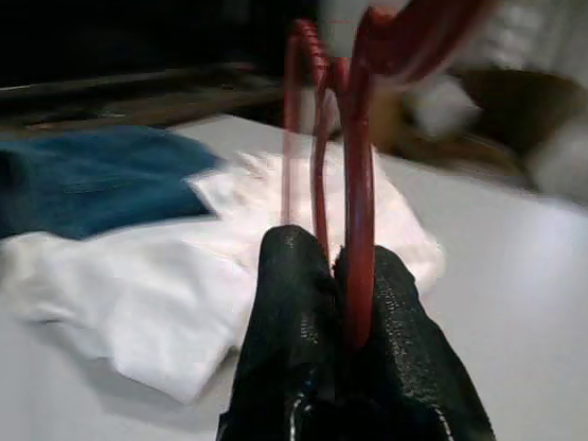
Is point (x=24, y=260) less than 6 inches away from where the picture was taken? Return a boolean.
False
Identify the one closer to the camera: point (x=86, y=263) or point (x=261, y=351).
It's point (x=261, y=351).
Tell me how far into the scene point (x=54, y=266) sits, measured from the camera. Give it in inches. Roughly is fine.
About 13 inches.
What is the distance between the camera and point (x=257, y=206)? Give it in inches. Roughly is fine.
It's 17 inches away.
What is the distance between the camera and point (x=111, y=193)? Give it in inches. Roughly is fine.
Approximately 18 inches.
